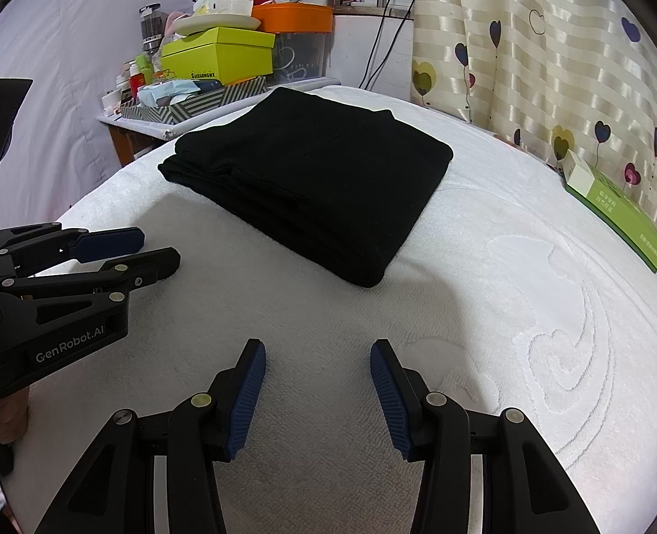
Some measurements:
In the real scene, the surface at x=402, y=163 and the surface at x=156, y=487 are separated by 0.258 meters, point to point.
The surface at x=462, y=143 and the surface at x=320, y=205 are 0.290 meters apart.
The camera depth at the surface at x=402, y=163 is 0.203 meters.
The surface at x=171, y=408 and the surface at x=511, y=176 sit about 0.387 meters from each other.
From the viewpoint of this photo, the surface at x=511, y=176 is 0.271 meters away.
